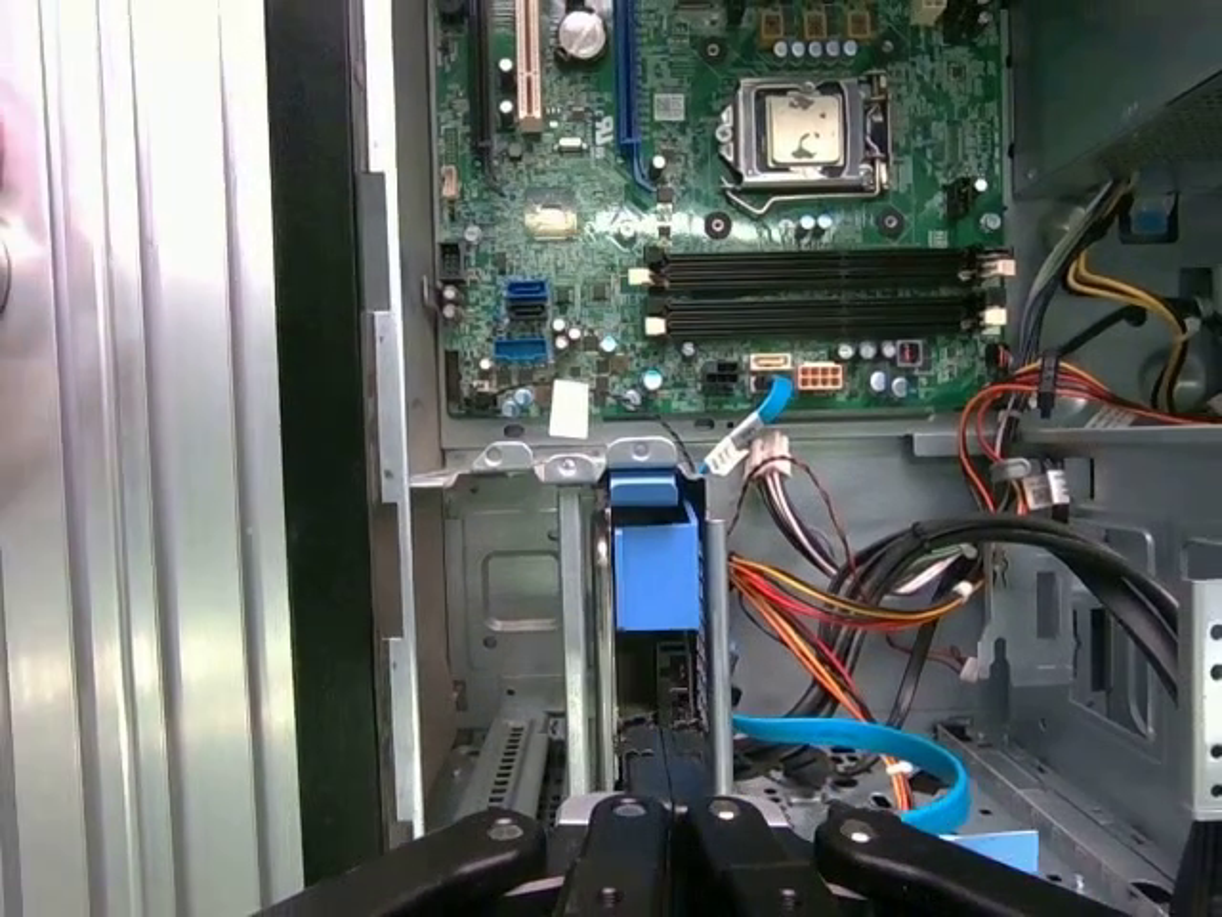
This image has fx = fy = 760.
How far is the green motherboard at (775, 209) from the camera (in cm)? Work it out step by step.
Real size: about 24.5 cm
Opposite edges: (440, 209), (1001, 209)
Size in the image = 1001 - 440 = 561 px
Depth = focal length * real size / size in the image = 760 * 24.5 / 561 = 33.2 cm
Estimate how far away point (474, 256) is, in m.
0.33
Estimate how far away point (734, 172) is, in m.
0.32
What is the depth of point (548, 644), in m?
0.35
